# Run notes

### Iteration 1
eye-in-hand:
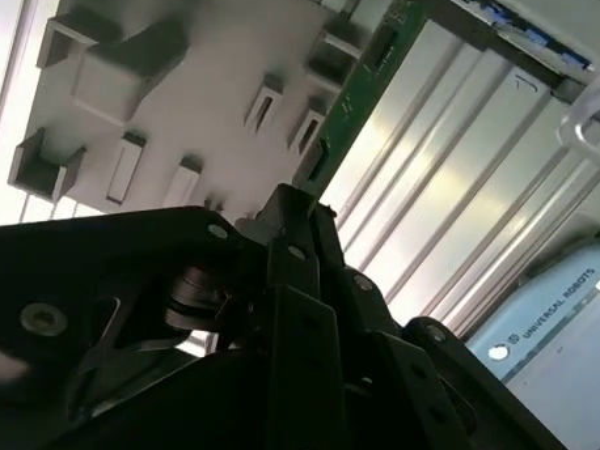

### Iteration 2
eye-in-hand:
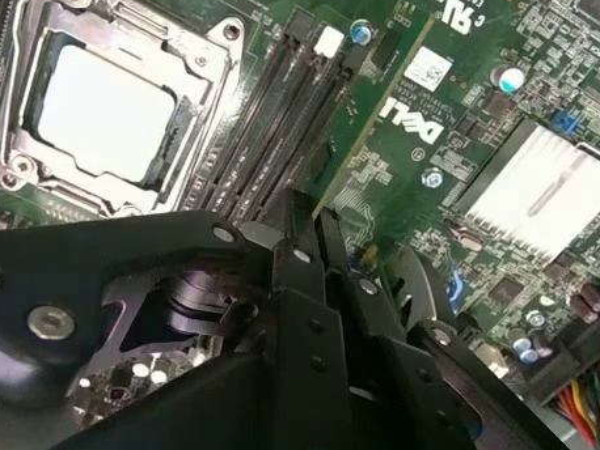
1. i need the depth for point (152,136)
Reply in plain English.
Close to 19.2cm.
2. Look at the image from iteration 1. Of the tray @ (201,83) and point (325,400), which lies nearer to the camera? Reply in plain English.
Point (325,400) is nearer the lens.
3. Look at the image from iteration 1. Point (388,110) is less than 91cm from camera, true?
Yep.
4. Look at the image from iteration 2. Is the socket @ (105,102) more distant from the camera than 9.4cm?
Yep.
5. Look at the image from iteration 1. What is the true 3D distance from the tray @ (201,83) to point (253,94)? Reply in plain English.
Around 3.9cm, point to point.
